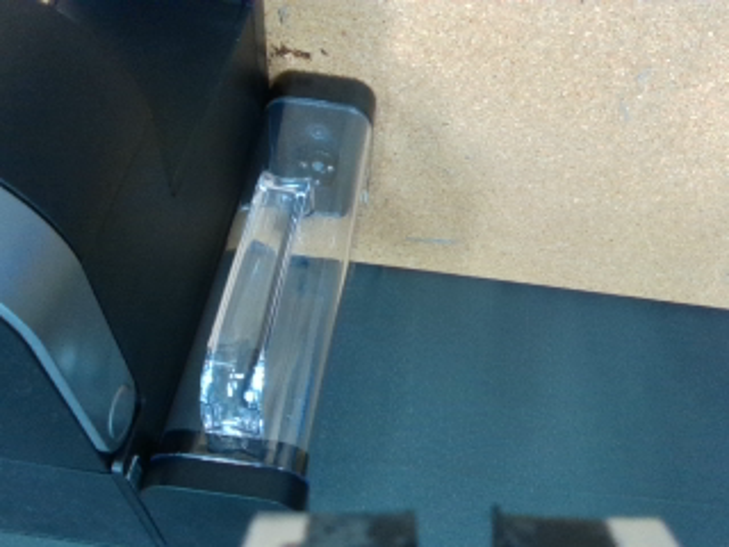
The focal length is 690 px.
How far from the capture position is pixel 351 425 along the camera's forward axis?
0.576 meters

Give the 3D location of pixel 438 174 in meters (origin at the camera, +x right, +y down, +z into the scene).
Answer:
(0.050, -0.079, 0.563)

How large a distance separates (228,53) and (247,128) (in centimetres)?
6.2

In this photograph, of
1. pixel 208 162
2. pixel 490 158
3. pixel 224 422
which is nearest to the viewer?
pixel 224 422

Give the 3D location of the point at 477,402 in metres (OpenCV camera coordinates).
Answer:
(0.086, 0.111, 0.594)

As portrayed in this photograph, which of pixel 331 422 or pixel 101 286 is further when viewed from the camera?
pixel 331 422

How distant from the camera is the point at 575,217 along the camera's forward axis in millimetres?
585

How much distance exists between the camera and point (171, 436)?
33.4 cm

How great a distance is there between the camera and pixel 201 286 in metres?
0.382

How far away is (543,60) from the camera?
469 mm

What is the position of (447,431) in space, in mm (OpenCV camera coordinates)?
(59, 132, 577)

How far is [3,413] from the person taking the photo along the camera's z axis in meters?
0.265

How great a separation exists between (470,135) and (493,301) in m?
0.185

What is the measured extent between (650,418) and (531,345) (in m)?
0.114

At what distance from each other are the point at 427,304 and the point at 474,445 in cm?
13.9

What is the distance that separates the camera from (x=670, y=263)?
0.616 meters

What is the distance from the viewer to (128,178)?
0.881 ft

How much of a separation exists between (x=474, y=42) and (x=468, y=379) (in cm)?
28.5

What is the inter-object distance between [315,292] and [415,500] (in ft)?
0.772

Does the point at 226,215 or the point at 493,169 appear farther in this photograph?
the point at 493,169

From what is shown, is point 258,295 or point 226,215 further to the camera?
point 226,215

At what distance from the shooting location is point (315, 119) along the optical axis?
480 mm

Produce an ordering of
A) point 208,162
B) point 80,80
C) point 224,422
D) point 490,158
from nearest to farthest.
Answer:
point 80,80 → point 224,422 → point 208,162 → point 490,158
